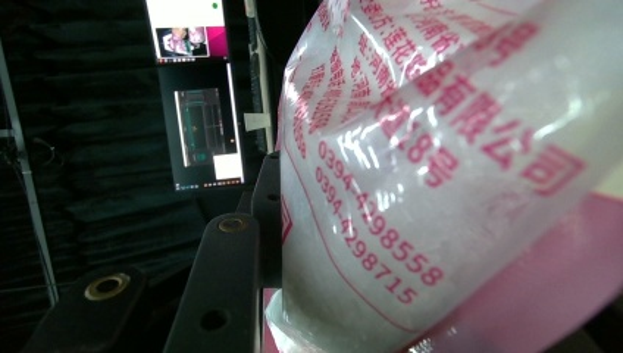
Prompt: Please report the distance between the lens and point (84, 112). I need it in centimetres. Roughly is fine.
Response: ~246 cm

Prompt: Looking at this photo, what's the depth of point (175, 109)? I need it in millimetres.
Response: ~2028 mm

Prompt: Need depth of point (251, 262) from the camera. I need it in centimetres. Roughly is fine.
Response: ~7 cm

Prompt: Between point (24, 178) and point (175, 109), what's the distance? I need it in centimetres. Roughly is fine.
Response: ~151 cm

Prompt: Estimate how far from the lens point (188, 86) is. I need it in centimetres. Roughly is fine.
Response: ~201 cm

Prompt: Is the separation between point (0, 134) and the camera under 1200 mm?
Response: no

